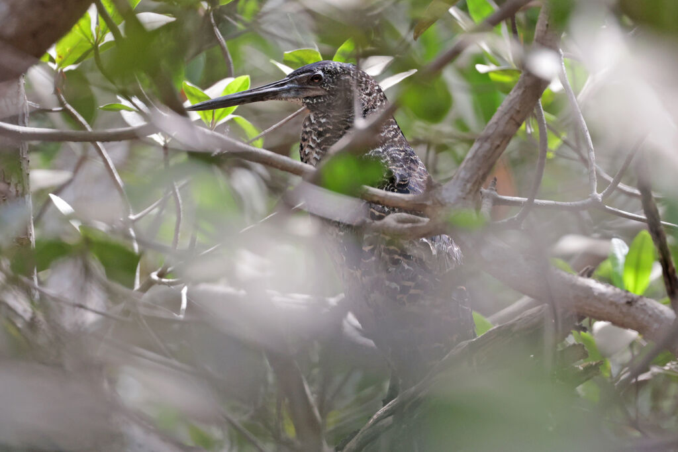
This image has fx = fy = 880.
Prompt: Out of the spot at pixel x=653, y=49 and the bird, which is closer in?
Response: spot at pixel x=653, y=49

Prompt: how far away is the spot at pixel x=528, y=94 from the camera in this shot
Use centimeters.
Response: 41.2

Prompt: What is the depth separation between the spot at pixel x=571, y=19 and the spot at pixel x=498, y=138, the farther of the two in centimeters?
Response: 9.1

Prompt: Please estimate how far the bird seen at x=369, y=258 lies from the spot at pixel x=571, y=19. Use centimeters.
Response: 30.8

